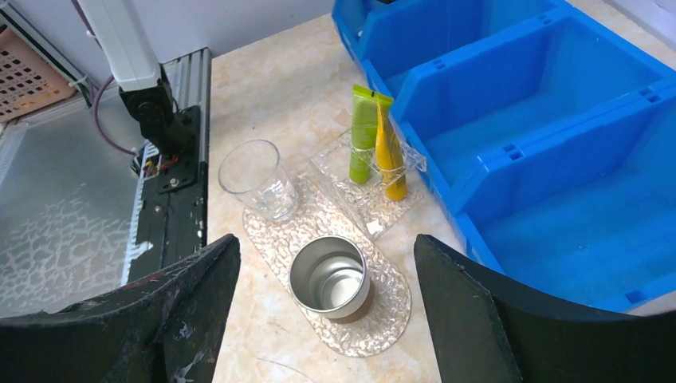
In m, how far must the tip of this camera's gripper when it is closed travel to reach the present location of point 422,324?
0.265

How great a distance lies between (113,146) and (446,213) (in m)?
0.644

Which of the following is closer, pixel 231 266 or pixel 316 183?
pixel 231 266

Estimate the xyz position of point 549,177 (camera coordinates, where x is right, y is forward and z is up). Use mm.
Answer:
(231, 374, 18)

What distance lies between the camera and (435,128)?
48.4 centimetres

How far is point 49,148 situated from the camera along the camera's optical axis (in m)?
0.740

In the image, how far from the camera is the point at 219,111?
0.663 meters

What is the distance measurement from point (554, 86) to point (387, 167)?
0.915ft

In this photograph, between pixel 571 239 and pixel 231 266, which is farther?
pixel 571 239

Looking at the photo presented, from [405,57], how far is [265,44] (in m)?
0.339

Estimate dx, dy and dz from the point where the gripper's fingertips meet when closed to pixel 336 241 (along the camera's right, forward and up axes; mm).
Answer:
(2, 209, -29)

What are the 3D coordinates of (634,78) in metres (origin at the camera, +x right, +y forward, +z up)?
(0.304, 0.349, 0.118)

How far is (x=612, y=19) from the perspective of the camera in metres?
0.529

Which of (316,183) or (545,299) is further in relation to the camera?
(316,183)

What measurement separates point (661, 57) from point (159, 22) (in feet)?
2.944

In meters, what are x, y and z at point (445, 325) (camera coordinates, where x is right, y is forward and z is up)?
(0.035, 0.112, -0.043)

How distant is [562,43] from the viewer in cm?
42.1

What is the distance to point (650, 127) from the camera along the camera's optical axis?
1.133ft

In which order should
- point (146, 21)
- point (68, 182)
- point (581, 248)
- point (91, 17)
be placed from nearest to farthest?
point (581, 248) → point (91, 17) → point (68, 182) → point (146, 21)

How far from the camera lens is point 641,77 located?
34.3cm

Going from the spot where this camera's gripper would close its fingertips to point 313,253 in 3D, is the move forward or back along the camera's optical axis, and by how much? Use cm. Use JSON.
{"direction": "forward", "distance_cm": 21.6}

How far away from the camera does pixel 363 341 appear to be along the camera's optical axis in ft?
1.222

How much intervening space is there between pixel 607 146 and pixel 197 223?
53.1 cm

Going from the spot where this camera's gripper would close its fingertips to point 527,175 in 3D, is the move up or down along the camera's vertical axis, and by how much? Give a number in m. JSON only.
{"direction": "up", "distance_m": 0.039}

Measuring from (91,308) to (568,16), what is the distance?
514 millimetres

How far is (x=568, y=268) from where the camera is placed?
1.168ft

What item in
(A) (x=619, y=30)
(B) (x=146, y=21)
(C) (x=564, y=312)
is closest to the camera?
(C) (x=564, y=312)
